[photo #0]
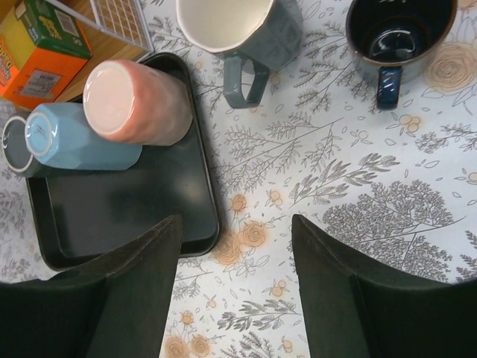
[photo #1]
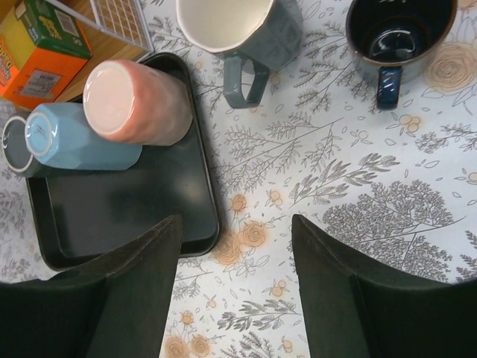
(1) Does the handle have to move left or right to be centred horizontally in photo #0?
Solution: left
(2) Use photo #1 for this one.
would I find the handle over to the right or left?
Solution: right
